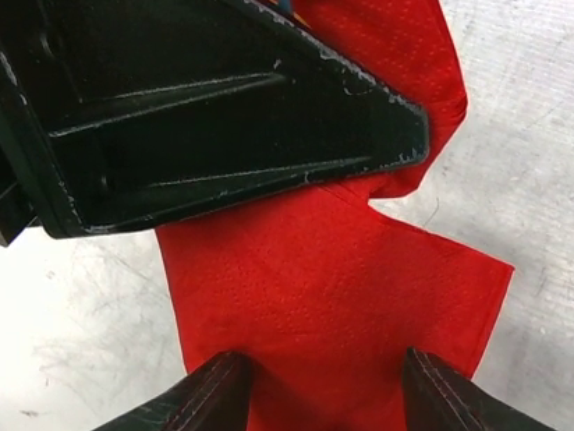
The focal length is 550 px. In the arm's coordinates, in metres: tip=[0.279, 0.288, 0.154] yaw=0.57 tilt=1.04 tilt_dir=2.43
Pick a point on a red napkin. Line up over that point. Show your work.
Red napkin: at (305, 281)
Going straight down, the gripper lands at: (315, 354)
Offset right in the picture ≈ 0.006 m
Offset up in the picture ≈ 0.017 m
Picture right, in the arm's axes = (cos(yaw), sin(yaw)) = (cos(0.57), sin(0.57)) = (0.842, 0.540)
Picture up, in the arm's axes = (-sin(yaw), cos(yaw)) = (-0.540, 0.842)
Move = offset right × picture right + offset up × picture up = 0.006 × (0.842, 0.540) + 0.017 × (-0.540, 0.842) = (-0.004, 0.018) m
Goal = tip + move = (0.279, 0.288) + (-0.004, 0.018) = (0.275, 0.306) m
Distance to move = √((-0.004)² + 0.018²) = 0.018 m
Lined up before moving (within 0.02 m)? 0.018 < 0.02, so yes
